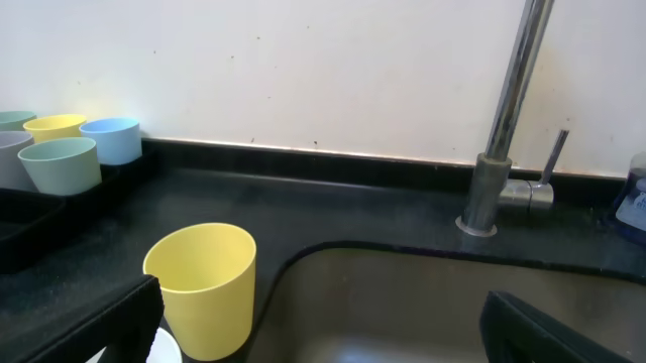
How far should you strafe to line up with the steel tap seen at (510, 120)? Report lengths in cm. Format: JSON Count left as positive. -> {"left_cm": -19.1}
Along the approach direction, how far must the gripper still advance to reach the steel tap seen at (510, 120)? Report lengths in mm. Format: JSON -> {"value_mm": 266}
